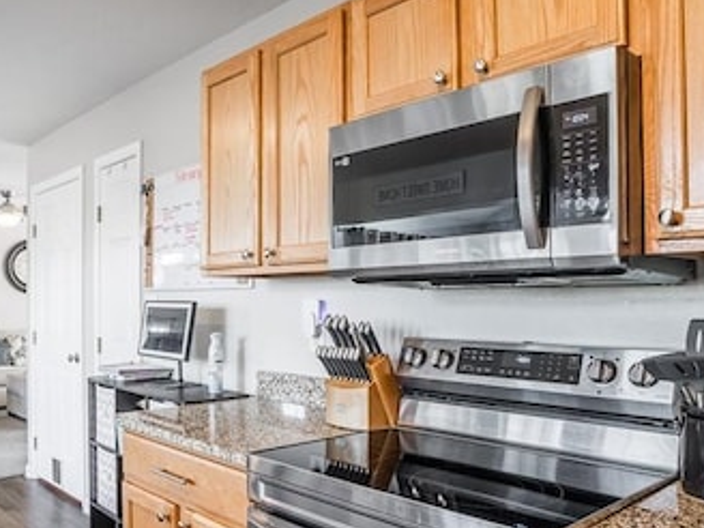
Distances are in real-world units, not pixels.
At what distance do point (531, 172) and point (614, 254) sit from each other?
8.8 inches

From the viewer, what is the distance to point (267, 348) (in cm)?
264

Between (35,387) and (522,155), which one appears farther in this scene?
(35,387)

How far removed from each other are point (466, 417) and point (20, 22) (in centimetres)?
232

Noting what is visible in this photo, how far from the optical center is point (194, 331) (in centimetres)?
295

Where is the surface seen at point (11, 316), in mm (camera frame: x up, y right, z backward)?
(-695, -4538, -8228)

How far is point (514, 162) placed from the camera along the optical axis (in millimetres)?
1495

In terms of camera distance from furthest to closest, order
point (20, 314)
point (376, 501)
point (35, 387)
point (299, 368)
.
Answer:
point (20, 314) → point (35, 387) → point (299, 368) → point (376, 501)

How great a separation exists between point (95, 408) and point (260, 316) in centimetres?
97

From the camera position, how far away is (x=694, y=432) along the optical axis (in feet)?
4.43

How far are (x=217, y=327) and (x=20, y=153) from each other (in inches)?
116

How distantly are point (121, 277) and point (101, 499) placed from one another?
1192 millimetres

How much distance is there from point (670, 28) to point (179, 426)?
158 cm

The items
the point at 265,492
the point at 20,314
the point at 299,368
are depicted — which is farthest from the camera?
the point at 20,314

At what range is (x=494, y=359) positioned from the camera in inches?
72.6

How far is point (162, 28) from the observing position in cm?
276

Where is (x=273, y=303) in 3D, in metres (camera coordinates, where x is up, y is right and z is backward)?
(-0.16, -0.32, -2.63)

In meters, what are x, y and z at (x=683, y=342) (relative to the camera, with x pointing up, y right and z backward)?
(-0.18, 0.74, -1.62)

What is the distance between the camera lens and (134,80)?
133 inches

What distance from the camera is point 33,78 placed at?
3.24m

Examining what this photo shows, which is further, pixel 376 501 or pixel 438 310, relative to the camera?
pixel 438 310

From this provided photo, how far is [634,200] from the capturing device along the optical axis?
1.38 meters
